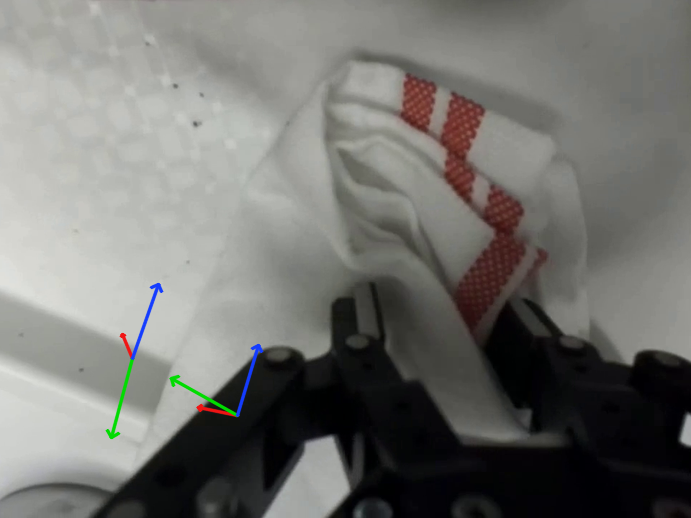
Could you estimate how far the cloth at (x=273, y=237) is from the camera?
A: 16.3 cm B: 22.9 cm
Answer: A
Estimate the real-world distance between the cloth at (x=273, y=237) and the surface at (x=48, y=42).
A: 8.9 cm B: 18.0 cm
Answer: A
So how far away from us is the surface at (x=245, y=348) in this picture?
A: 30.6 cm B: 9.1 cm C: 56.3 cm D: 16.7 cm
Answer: D
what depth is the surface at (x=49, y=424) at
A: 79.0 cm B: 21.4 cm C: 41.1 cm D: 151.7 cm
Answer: B
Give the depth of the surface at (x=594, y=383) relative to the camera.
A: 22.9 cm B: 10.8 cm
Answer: B
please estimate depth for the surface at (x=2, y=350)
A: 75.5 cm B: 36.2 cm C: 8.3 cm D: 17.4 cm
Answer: D
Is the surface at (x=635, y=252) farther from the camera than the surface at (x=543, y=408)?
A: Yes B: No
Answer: A
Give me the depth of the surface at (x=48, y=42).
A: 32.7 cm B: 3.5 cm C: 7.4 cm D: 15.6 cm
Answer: D
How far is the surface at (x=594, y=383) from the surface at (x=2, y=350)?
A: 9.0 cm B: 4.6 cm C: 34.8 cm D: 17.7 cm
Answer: D
